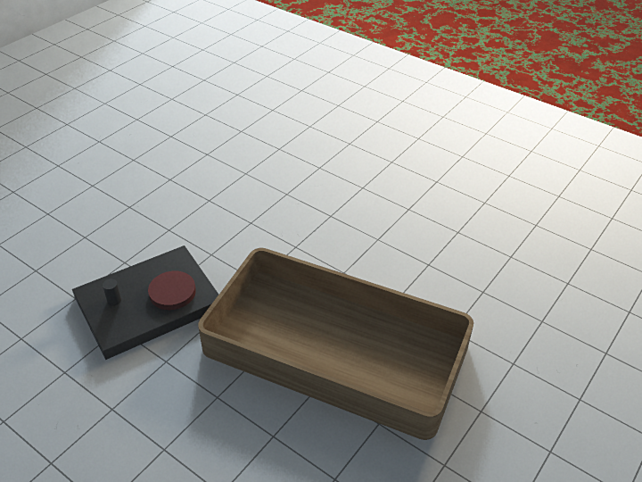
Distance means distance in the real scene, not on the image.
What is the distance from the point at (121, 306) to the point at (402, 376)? 25 cm
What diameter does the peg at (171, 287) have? 4 cm
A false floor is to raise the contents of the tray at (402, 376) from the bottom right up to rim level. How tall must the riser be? 3 cm
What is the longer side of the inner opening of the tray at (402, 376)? 20 cm
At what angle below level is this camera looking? 43°
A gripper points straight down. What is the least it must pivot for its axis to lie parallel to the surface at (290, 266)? 0°
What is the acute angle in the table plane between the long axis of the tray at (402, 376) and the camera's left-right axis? 24°
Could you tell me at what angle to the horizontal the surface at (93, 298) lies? 0°
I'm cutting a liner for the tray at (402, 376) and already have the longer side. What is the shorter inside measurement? 10 cm
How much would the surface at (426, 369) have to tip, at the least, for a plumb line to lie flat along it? 90°
